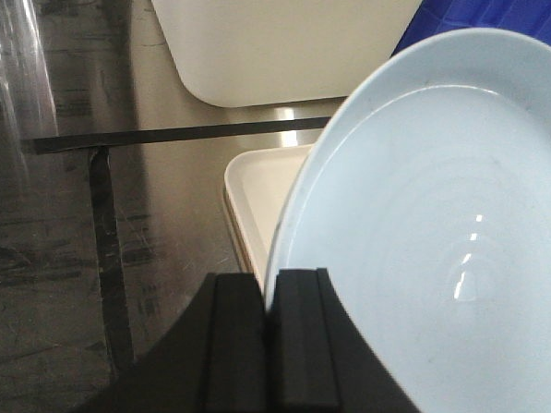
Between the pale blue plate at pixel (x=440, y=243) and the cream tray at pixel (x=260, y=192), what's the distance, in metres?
It's about 0.244 m.
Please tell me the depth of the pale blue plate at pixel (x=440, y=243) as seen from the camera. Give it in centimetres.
Approximately 16.6 cm.
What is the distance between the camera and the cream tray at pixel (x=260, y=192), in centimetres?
Approximately 39.7 cm.
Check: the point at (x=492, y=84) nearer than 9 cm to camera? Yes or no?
No
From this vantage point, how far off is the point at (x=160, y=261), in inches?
It's roughly 13.5 in from the lens.
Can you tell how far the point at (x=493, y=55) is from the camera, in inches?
6.4 in or so.
